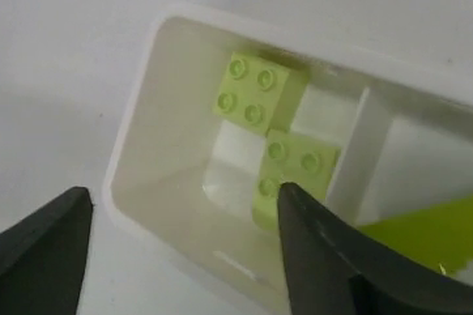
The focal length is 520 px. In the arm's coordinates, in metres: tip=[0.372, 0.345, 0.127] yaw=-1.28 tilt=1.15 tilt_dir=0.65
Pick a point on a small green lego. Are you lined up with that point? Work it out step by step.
Small green lego: at (299, 158)
Spot straight below the gripper: (331, 198)
Offset right in the image ≈ 0.000 m
Offset up in the image ≈ 0.016 m
Image right, in the arm's axes = (cos(yaw), sin(yaw)) = (cos(-1.28), sin(-1.28)) = (0.287, -0.958)
Image up, in the arm's axes = (-sin(yaw), cos(yaw)) = (0.958, 0.287)
Move = offset right × image right + offset up × image up = 0.000 × (0.287, -0.958) + 0.016 × (0.958, 0.287) = (0.015, 0.005) m
Target = tip + move = (0.372, 0.345) + (0.015, 0.005) = (0.387, 0.350) m
Distance to move = √(0.015² + 0.005²) = 0.016 m
Lined up (within 0.02 m)? 0.016 < 0.02, so yes
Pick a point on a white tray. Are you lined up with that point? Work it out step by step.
White tray: at (425, 137)
Spot straight below the gripper: (331, 198)
Offset right in the image ≈ 0.043 m
Offset up in the image ≈ 0.023 m
Image right, in the arm's axes = (cos(yaw), sin(yaw)) = (cos(-1.28), sin(-1.28)) = (0.287, -0.958)
Image up, in the arm's axes = (-sin(yaw), cos(yaw)) = (0.958, 0.287)
Move = offset right × image right + offset up × image up = 0.043 × (0.287, -0.958) + 0.023 × (0.958, 0.287) = (0.034, -0.035) m
Target = tip + move = (0.372, 0.345) + (0.034, -0.035) = (0.406, 0.310) m
Distance to move = √(0.034² + (-0.035)²) = 0.049 m
Lined up (within 0.02 m)? 0.049 ≥ 0.02, so no
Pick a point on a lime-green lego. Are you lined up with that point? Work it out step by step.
Lime-green lego: at (259, 93)
Spot straight below the gripper: (331, 198)
Offset right in the image ≈ -0.019 m
Offset up in the image ≈ 0.045 m
Image right, in the arm's axes = (cos(yaw), sin(yaw)) = (cos(-1.28), sin(-1.28)) = (0.287, -0.958)
Image up, in the arm's axes = (-sin(yaw), cos(yaw)) = (0.958, 0.287)
Move = offset right × image right + offset up × image up = -0.019 × (0.287, -0.958) + 0.045 × (0.958, 0.287) = (0.038, 0.031) m
Target = tip + move = (0.372, 0.345) + (0.038, 0.031) = (0.410, 0.376) m
Distance to move = √(0.038² + 0.031²) = 0.049 m
Lined up (within 0.02 m)? 0.049 ≥ 0.02, so no
